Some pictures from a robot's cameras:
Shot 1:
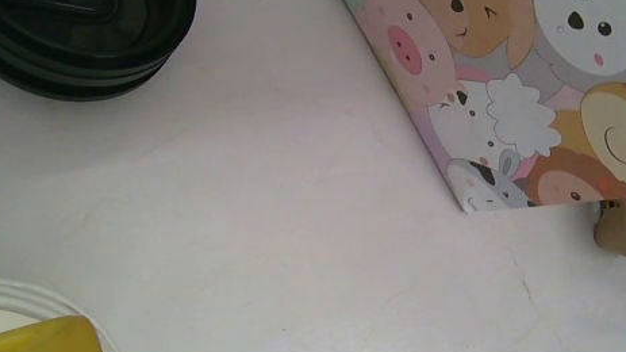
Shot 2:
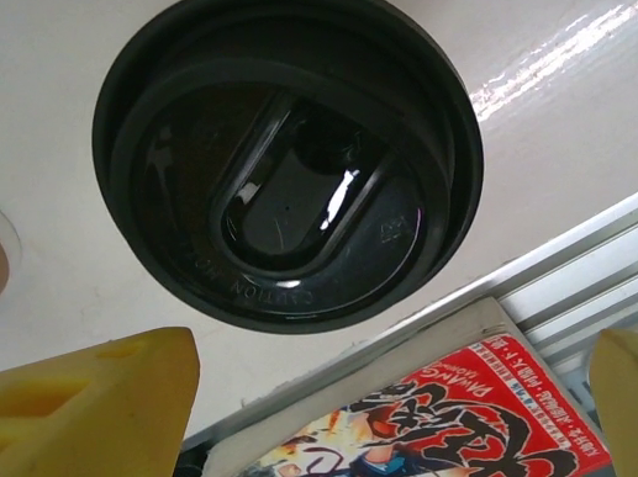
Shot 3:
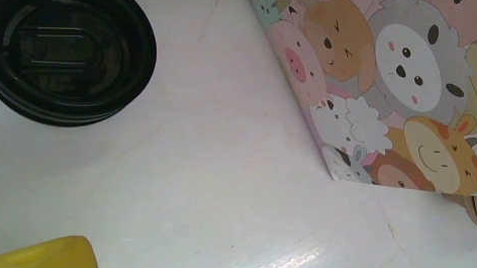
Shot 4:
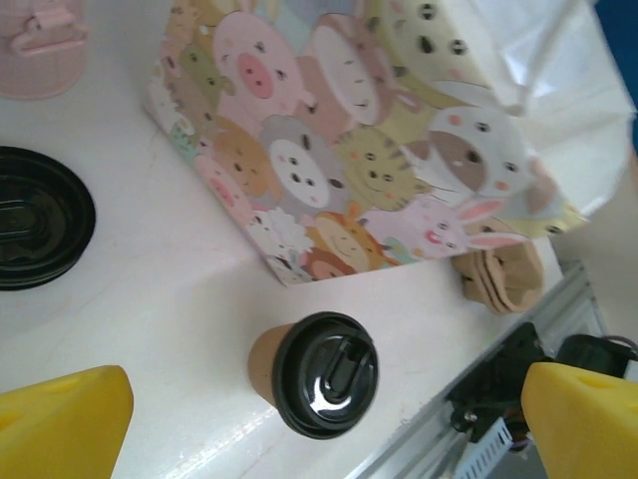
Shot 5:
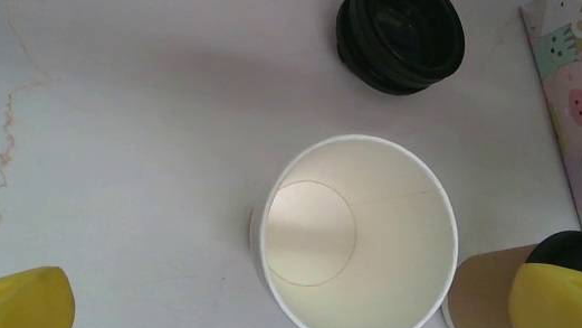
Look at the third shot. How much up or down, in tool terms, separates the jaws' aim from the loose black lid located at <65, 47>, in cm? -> up by 0.4
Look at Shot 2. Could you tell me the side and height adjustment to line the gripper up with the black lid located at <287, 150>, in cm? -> left by 2.1 / up by 3.5
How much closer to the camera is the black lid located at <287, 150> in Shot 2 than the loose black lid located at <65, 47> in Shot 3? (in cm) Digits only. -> 13.6
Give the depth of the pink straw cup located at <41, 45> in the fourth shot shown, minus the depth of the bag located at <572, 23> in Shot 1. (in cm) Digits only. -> 3.9
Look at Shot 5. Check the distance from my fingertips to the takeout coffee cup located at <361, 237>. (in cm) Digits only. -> 18.0
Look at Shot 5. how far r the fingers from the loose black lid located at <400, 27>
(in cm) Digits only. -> 26.1
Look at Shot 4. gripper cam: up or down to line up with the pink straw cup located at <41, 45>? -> up
